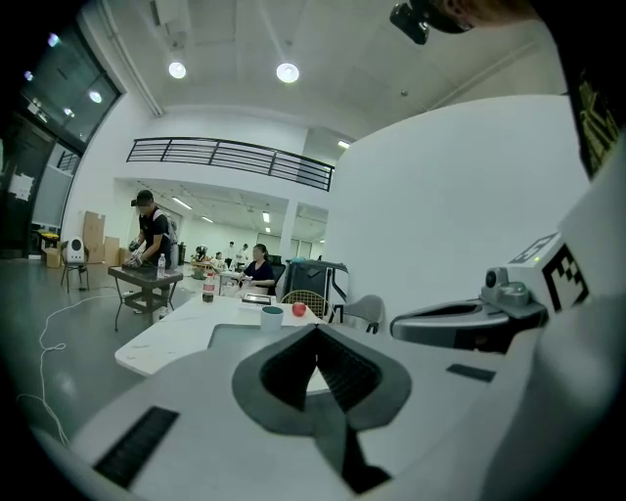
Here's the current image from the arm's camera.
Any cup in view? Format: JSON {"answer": true}
